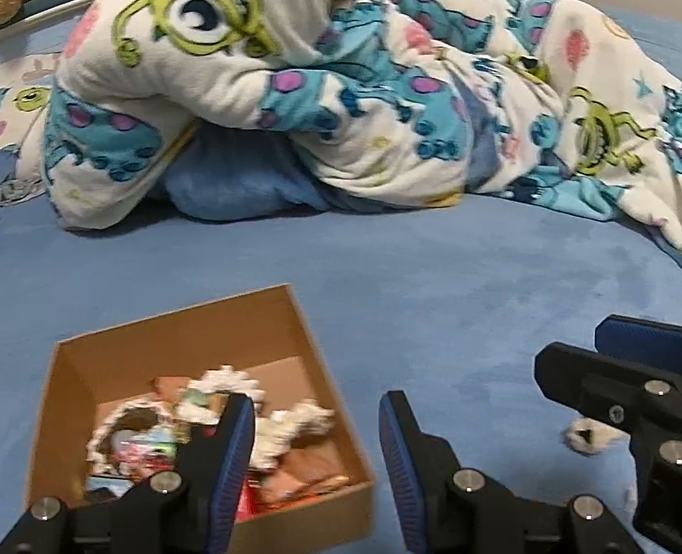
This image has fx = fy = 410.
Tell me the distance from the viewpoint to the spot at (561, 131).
Depth: 59.8 cm.
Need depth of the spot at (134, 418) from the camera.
Approximately 27.2 cm.
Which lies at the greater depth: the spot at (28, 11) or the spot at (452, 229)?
The spot at (28, 11) is more distant.
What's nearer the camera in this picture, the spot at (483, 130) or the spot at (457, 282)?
The spot at (457, 282) is nearer the lens.
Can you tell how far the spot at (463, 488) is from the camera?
Looks like 7.4 cm.
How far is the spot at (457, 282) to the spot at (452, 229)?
Around 12.4 cm.
